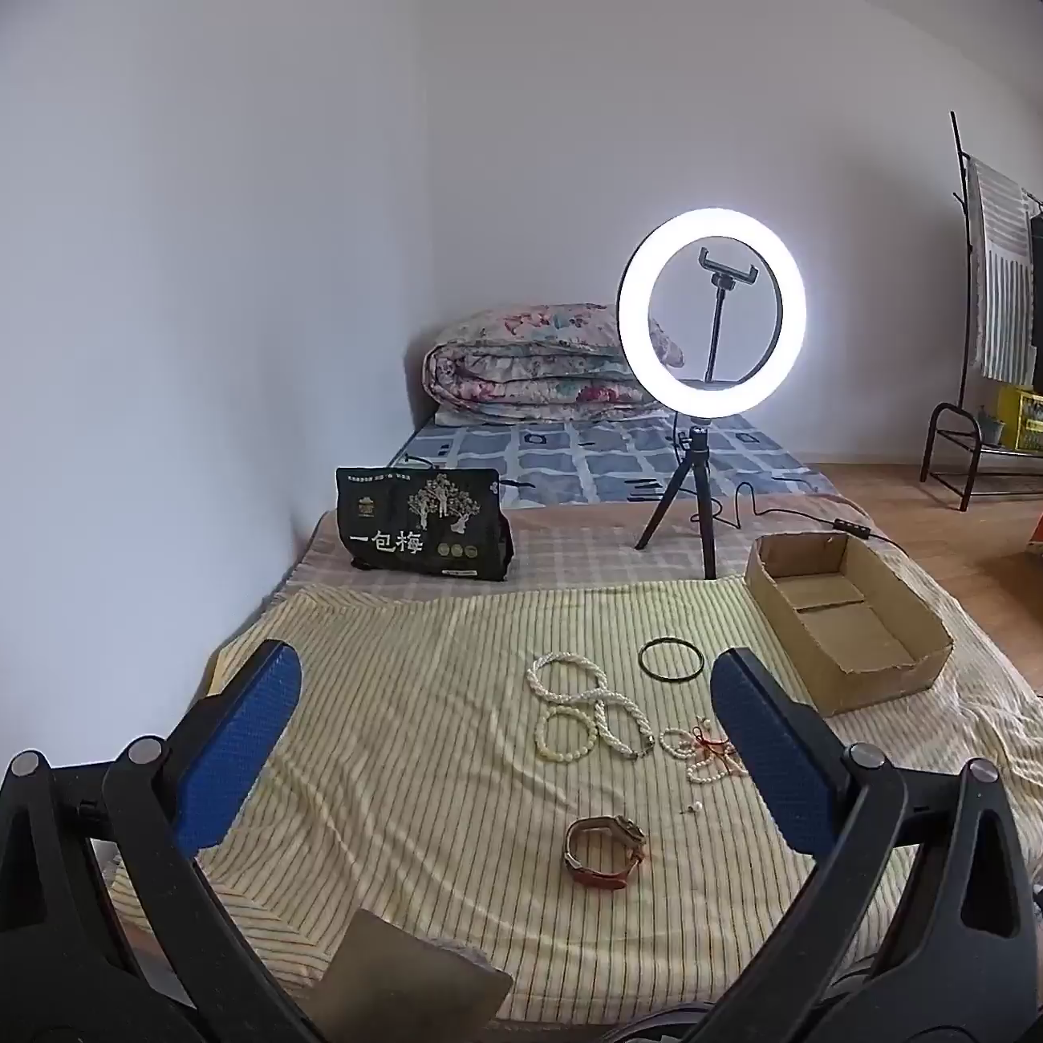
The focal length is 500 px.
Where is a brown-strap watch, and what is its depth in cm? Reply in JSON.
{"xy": [625, 830], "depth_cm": 29.3}
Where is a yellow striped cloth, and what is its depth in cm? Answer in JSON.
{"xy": [407, 798], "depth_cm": 34.7}
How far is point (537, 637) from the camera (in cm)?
53.5
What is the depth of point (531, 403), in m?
1.393
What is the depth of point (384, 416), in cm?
116.7
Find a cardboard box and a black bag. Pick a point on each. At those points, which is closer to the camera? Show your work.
Cardboard box: pixel (861, 639), depth ≈ 44.4 cm
Black bag: pixel (415, 519), depth ≈ 64.7 cm
Comparison: 44.4 < 64.7
Answer: cardboard box
